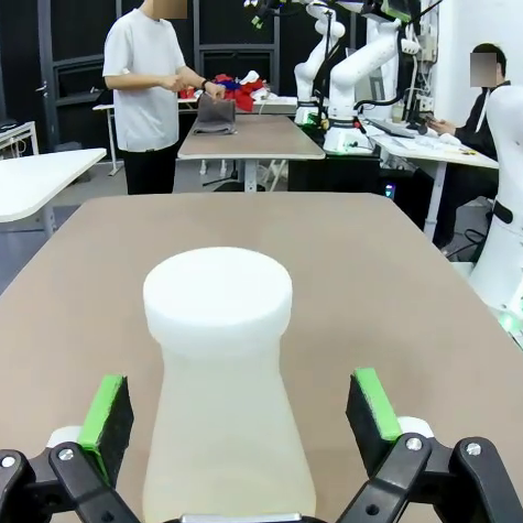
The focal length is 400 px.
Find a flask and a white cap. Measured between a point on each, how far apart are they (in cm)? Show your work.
Flask: pixel (214, 363), depth ≈ 12.7 cm
White cap: pixel (224, 297), depth ≈ 12.8 cm
Offset in the image plane ≈ 2.2 cm
Depth offset = 12.8 - 12.7 = 0.1 cm
Straight-line distance = sqrt(offset in the image plane^2 + depth offset^2) = sqrt(2.2^2 + 0.1^2) = 2.2 cm
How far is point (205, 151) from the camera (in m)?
1.568
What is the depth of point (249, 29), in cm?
375.0
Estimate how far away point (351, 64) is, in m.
1.424
